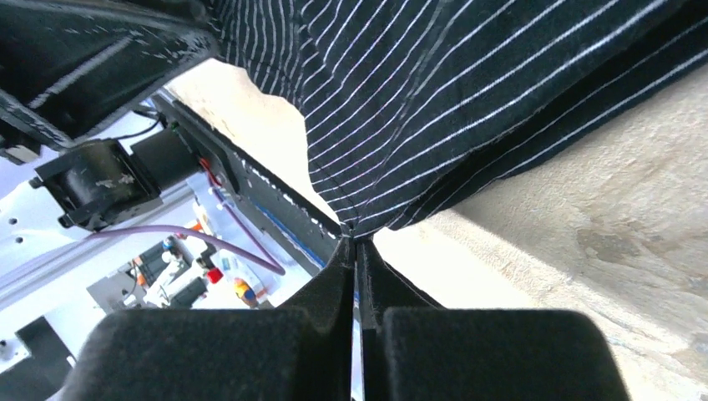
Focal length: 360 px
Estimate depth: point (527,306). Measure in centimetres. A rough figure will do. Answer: I'd estimate 15 centimetres.
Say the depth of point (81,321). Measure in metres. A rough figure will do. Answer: Depth: 1.08 metres.
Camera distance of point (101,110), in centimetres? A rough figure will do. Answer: Depth: 16 centimetres.
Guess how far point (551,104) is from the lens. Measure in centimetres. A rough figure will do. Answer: Somewhere near 9 centimetres.
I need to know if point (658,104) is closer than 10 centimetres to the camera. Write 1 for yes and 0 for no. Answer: 1
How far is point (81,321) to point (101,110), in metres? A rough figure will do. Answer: Just about 1.24 metres.
